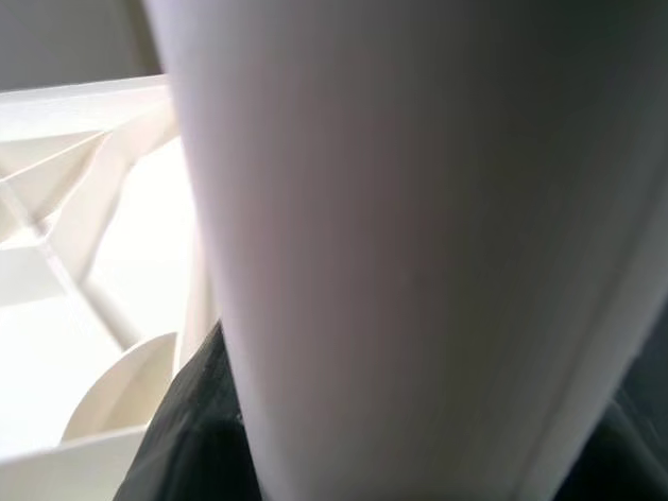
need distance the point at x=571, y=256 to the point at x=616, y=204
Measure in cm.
Looks like 0.9 centimeters.

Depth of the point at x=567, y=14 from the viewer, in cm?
It's roughly 4.6 centimeters from the lens.

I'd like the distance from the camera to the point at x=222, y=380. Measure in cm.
Close to 6.6 centimeters.

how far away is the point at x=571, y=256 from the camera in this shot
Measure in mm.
Roughly 58 millimeters from the viewpoint.

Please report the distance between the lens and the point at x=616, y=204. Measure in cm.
The point at x=616, y=204 sits about 5.7 centimeters away.

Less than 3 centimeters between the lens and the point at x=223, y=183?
no

